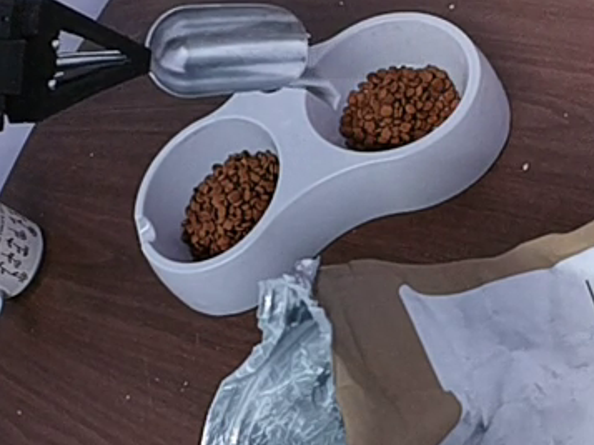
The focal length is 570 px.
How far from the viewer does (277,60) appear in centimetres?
36.2

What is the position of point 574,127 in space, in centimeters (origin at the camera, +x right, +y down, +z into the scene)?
(19.8, -7.1, 36.8)

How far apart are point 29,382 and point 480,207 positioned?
0.431 meters

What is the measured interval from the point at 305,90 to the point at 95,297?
10.29 inches

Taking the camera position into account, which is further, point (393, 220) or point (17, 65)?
point (393, 220)

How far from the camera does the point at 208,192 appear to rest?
0.459 meters

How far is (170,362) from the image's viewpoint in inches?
16.79

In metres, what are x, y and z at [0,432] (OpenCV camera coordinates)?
(-0.295, 0.199, 0.477)

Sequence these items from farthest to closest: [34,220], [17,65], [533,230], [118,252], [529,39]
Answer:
[34,220], [118,252], [529,39], [533,230], [17,65]

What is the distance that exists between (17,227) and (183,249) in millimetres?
202

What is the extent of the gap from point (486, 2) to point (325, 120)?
187 millimetres

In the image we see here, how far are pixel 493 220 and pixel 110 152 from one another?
39.2 cm

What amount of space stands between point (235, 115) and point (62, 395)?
0.287m

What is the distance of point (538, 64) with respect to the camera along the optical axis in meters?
0.402

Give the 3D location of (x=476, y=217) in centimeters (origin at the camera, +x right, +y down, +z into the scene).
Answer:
(12.2, -0.4, 37.1)

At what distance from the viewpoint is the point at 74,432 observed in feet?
1.441

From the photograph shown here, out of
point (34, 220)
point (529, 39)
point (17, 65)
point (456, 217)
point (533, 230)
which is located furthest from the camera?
point (34, 220)

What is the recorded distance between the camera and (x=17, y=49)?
239 mm

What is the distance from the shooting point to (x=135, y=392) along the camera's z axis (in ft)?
1.407

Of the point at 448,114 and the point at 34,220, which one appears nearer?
the point at 448,114

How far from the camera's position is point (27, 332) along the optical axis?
51.4cm

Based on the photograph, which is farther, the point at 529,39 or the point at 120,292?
the point at 120,292

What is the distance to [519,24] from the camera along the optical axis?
0.425 metres
